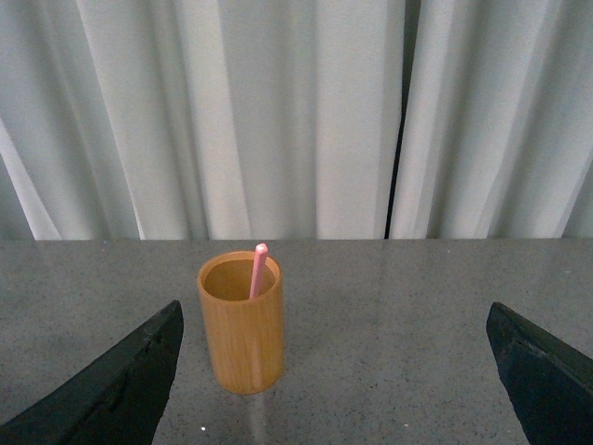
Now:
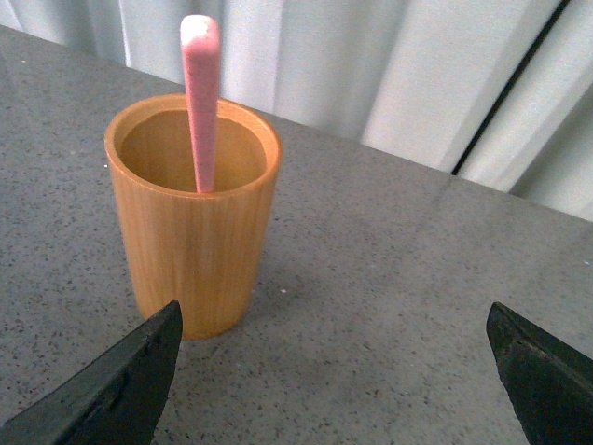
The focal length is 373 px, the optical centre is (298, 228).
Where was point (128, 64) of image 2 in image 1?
[142, 238]
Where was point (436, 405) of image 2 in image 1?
[413, 380]
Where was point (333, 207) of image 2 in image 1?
[314, 287]
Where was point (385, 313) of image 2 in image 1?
[367, 340]
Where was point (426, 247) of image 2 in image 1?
[381, 292]
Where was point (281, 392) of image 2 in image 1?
[321, 402]
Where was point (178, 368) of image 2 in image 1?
[257, 409]
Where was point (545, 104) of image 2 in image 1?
[418, 181]
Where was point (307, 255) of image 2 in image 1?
[308, 322]
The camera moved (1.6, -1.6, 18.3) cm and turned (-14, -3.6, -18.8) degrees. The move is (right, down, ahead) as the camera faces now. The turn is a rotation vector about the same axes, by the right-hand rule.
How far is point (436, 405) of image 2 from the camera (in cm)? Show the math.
Match in image 1: (413, 380)
Lens distortion: small
Corrected for the turn = (413, 380) rotated by (14, 3.6, 18.8) degrees = (391, 315)
Parallax in y = 315 − 405 = -90 px
Pixels from centre = 315 − 228 = 87 px
Depth = (focal length × move down − pixels from centre × move ahead) ÷ parallax = (373 × (-1.6) − 87 × 18.3) ÷ (-90) = (-596.8 − 1592.1) ÷ (-90) = -2188.9 ÷ (-90) = 24.3 cm
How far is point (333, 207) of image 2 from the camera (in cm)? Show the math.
Match in image 1: (314, 287)
Lens distortion: small
Corrected for the turn = (314, 287) rotated by (14, 3.6, 18.8) degrees = (332, 203)
Parallax in y = 203 − 207 = -4 px, too small to triangulate
Estimated depth ≈ 36.3 cm
